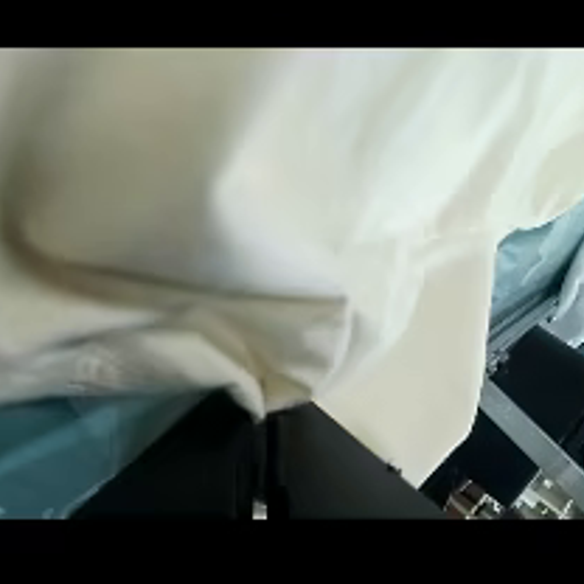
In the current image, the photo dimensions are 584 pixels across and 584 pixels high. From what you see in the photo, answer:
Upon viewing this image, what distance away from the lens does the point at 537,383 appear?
0.529 meters

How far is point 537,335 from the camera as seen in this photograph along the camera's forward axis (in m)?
0.565

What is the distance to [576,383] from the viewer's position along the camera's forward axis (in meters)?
0.527

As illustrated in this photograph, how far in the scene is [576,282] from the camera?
62.3 centimetres

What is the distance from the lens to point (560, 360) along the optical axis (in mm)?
544

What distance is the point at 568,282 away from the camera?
62.2 cm
